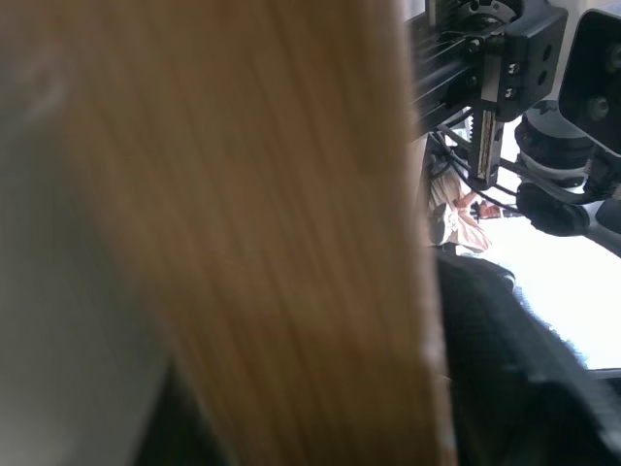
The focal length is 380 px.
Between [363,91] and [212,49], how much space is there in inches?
0.83

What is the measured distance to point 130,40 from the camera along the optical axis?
2.04 inches

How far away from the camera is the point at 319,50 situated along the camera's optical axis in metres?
0.049

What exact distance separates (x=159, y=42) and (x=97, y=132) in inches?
0.69

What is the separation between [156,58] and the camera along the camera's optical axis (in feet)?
0.172

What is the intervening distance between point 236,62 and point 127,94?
1.7 centimetres

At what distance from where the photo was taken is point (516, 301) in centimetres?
6.4

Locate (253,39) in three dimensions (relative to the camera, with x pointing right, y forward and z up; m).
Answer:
(-0.007, 0.050, 0.026)

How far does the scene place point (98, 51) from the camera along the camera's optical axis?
0.053 meters

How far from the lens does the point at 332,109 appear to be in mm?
51

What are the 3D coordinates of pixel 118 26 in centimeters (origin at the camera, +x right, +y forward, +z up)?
(-2.6, 5.1, 2.8)

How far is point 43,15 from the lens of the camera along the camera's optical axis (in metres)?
0.052

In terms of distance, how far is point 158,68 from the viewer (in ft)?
0.174

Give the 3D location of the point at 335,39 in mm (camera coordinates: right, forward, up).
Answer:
(3, 48, 25)

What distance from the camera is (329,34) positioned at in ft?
0.157
